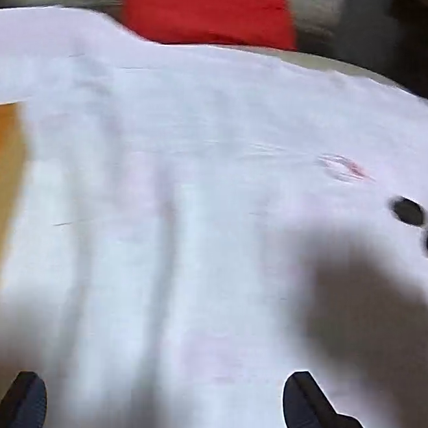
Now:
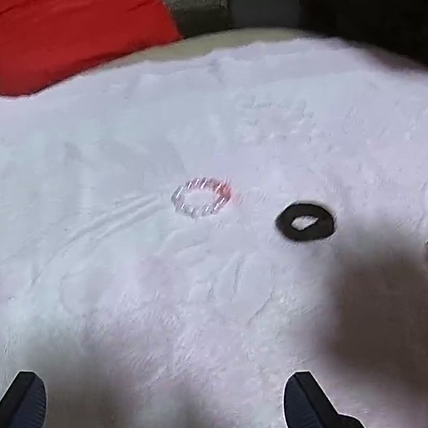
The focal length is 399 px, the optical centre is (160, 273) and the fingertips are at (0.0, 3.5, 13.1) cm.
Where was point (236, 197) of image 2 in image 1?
[366, 178]
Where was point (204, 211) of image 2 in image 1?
[344, 178]
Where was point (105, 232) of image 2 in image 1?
[267, 163]
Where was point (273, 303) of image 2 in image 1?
[393, 252]
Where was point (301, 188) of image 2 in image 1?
[404, 189]
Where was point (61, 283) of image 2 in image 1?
[233, 185]
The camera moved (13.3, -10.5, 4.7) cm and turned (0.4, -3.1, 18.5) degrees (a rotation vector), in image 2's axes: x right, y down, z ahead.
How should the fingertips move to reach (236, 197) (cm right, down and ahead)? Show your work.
Same point in image 1: (366, 178)
Lens distortion: too large to triangulate
Estimated depth ≈ 32.4 cm
Right of the camera ≈ 6.3 cm
Down from the camera ≈ -6.4 cm
Offset = (right, down, depth) - fingertips = (6.3, -6.4, 32.4) - (0.0, 3.5, 13.1) = (6.3, -9.9, 19.3) cm
Between the fingers? no
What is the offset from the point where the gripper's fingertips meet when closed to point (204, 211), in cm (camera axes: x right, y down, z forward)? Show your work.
Same point in image 1: (344, 178)
Lens distortion: too large to triangulate
Estimated depth ≈ 31.8 cm
Right of the camera = (x - centre x) * depth / focal length = (204 - 160) * 31.8 / 399 = 3.5 cm
Down from the camera = (y - centre y) * depth / focal length = (211 - 273) * 31.8 / 399 = -4.9 cm
Offset = (right, down, depth) - fingertips = (3.5, -4.9, 31.8) - (0.0, 3.5, 13.1) = (3.5, -8.4, 18.7) cm
Between the fingers? no
